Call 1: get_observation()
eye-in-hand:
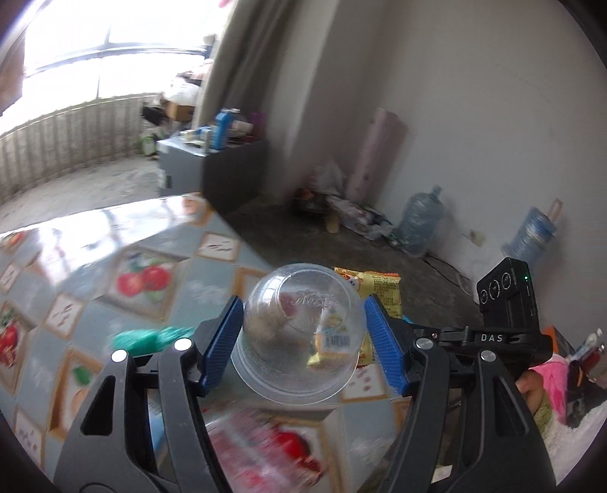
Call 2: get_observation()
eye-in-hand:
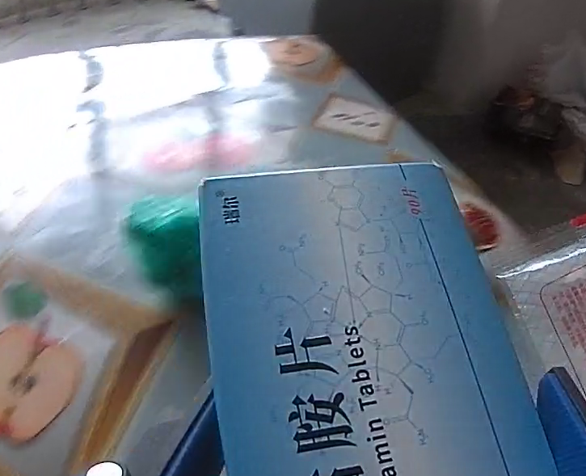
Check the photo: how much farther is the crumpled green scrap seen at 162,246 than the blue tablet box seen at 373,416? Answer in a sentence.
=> The gap is 154 millimeters.
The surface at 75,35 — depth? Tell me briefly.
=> 1747 millimeters.
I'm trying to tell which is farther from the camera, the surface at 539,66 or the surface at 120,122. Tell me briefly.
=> The surface at 539,66, by depth.
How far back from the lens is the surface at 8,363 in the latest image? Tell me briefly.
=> Roughly 229 millimeters.
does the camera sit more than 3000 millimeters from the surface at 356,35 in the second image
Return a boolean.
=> False
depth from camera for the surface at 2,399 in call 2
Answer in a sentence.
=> It's about 214 millimeters away.
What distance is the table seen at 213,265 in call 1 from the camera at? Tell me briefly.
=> 343 millimeters, roughly.
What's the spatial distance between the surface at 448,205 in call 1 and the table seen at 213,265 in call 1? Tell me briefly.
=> Best guess: 1611 millimeters.
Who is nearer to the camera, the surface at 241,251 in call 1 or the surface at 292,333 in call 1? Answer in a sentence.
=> The surface at 292,333 in call 1 is closest.
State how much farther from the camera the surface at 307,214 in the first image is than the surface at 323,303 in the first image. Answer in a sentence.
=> The surface at 307,214 in the first image is farther by 1334 millimeters.
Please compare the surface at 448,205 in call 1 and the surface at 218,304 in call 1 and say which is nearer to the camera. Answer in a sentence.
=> The closer one is the surface at 218,304 in call 1.
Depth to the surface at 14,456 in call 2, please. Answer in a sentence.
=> The depth is 193 millimeters.
